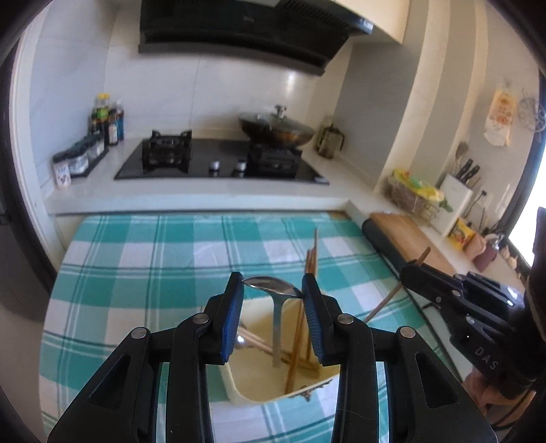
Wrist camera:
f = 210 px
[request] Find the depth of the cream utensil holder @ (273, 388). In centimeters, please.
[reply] 23.8 centimeters, roughly.
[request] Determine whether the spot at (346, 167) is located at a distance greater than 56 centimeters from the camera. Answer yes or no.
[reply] yes
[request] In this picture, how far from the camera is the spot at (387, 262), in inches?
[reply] It's roughly 21.7 inches from the lens.
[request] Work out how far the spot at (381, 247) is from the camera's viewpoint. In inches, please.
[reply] It's about 22.2 inches away.
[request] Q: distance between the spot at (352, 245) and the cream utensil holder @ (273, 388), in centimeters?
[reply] That's roughly 46.9 centimeters.
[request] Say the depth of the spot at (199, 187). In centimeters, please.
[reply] That's 56.1 centimeters.
